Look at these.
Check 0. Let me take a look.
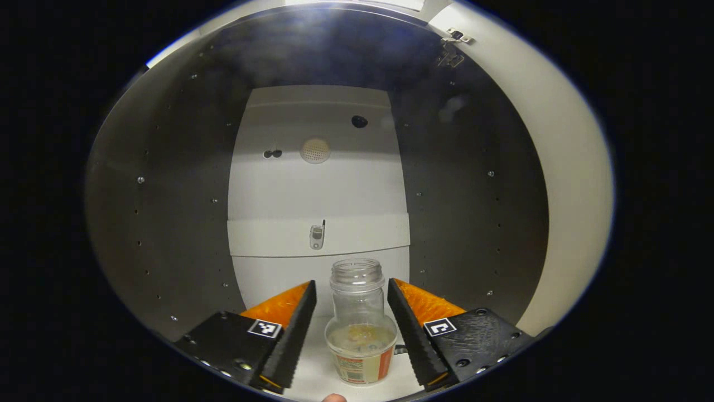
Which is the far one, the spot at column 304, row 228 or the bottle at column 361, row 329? The spot at column 304, row 228.
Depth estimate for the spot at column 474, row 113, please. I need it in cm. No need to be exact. Around 15 cm.
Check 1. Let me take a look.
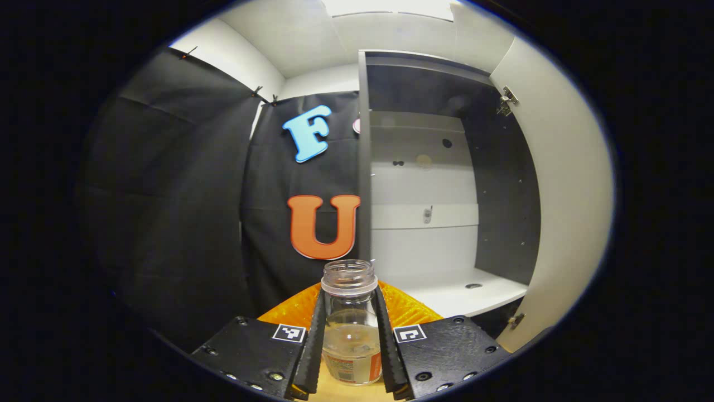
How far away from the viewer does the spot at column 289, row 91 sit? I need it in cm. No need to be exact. Around 158 cm.
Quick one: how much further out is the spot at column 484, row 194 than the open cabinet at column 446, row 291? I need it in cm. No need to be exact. Around 11 cm.
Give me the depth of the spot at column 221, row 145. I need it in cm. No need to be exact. Around 61 cm.
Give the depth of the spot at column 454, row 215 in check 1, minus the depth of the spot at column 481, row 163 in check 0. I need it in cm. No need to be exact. 31 cm.
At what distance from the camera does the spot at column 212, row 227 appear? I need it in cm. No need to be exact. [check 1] Around 56 cm.
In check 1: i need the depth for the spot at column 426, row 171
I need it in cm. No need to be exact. Around 50 cm.
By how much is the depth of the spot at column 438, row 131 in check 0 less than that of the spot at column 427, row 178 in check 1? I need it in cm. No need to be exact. 27 cm.
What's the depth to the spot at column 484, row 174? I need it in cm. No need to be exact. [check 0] Around 16 cm.
